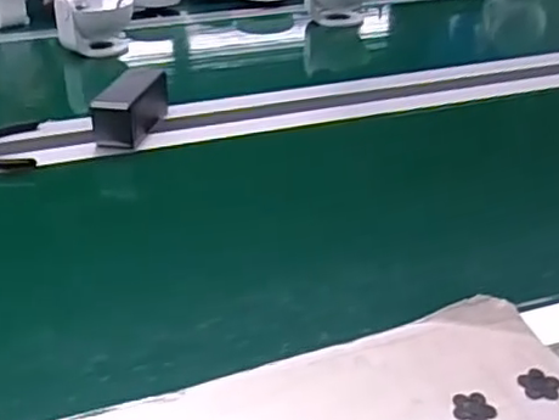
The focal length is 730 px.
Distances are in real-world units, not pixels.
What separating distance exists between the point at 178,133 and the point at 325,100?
0.22m

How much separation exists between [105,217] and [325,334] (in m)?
0.38

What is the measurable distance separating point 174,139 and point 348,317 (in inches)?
15.53

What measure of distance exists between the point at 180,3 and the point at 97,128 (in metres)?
0.68

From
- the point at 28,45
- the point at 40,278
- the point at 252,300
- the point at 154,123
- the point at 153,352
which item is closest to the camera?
the point at 153,352

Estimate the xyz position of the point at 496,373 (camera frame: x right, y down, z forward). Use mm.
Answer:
(146, 110, 502)

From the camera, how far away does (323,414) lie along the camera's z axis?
46.3 cm

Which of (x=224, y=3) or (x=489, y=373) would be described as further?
(x=224, y=3)

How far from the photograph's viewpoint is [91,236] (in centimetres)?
82.6

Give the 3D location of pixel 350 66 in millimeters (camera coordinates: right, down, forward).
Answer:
(133, -269, 1370)

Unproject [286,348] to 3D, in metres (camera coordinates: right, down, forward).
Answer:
(0.005, 0.099, 0.531)

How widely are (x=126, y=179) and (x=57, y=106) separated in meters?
0.65

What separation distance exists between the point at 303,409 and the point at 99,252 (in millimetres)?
436

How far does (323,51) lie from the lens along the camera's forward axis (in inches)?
53.27

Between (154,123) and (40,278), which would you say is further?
(154,123)

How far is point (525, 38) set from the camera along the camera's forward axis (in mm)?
1663

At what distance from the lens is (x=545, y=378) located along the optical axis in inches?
19.44

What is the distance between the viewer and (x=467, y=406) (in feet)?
1.56

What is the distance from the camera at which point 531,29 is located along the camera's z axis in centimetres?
165.1

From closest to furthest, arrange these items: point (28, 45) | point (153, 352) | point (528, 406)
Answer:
point (528, 406) → point (153, 352) → point (28, 45)

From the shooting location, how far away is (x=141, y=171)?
33.41 inches

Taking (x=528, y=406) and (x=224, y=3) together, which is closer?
(x=528, y=406)

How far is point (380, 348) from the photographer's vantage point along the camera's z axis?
523 mm
